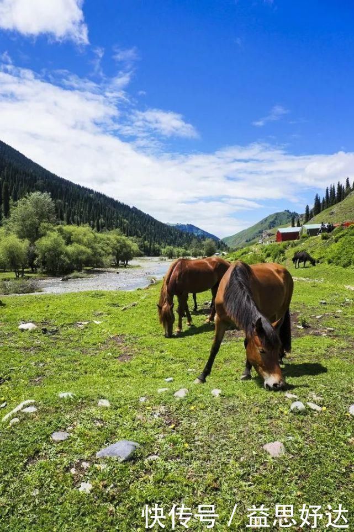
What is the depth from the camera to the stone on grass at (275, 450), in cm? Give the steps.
Opposite edges: (263, 449), (284, 449)
Physical size across the view ≈ 28.7 cm
Size in the image = 284 - 263 = 21 px
Focal length ≈ 290 px
Depth = focal length × physical size / size in the image = 290 × 28.7 / 21 = 396.3 cm
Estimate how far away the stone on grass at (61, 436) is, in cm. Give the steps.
Opposite edges: (51, 438), (69, 434)
Physical size across the view ≈ 27.4 cm
Size in the image = √((69 - 51)² + (438 - 434)²) = 18 px
Depth = focal length × physical size / size in the image = 290 × 27.4 / 18 = 441.4 cm
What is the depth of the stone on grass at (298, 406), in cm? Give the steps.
Opposite edges: (290, 408), (305, 408)
Physical size across the view ≈ 25.4 cm
Size in the image = 305 - 290 = 15 px
Depth = focal length × physical size / size in the image = 290 × 25.4 / 15 = 491.1 cm
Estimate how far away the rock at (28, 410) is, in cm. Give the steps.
Opposite edges: (22, 411), (37, 408)
Physical size across the view ≈ 26.6 cm
Size in the image = √((37 - 22)² + (411 - 408)²) = 15 px
Depth = focal length × physical size / size in the image = 290 × 26.6 / 15 = 514.3 cm
